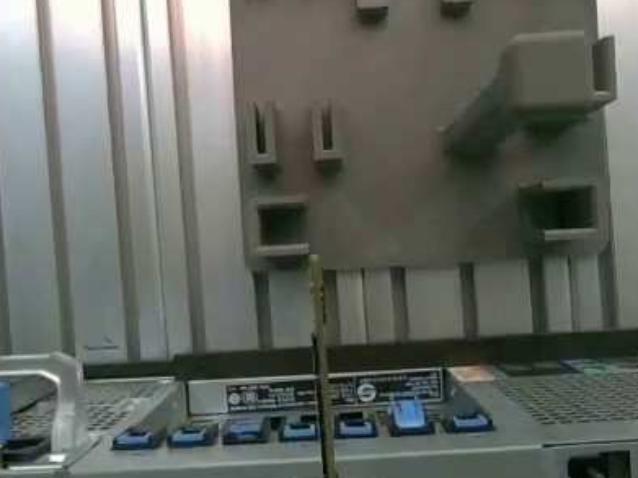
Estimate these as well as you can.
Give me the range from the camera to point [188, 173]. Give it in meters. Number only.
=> 0.380
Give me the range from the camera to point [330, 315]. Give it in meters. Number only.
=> 0.377
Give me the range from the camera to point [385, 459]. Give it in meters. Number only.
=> 0.207
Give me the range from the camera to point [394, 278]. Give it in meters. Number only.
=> 0.378
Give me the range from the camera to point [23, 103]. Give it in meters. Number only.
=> 0.383
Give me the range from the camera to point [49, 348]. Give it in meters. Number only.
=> 0.377
